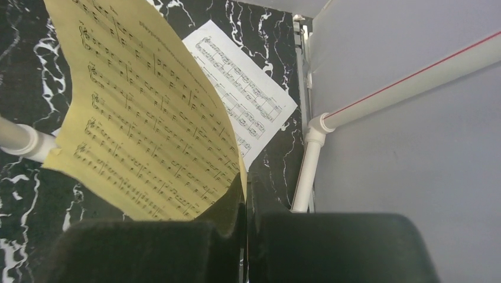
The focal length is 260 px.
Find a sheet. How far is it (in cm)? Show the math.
Position in the image: (260, 105)
Endpoints: (215, 24), (272, 137)
Span in pixels = √((272 - 215)² + (137 - 24)²) = 127 px
True span ≈ 21.3 cm
Distance from the camera = focal length × true span / span in pixels = 260 × 21.3 / 127 = 43.6 cm
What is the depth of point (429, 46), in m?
0.285
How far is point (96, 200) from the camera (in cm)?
32.6
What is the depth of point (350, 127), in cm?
39.3
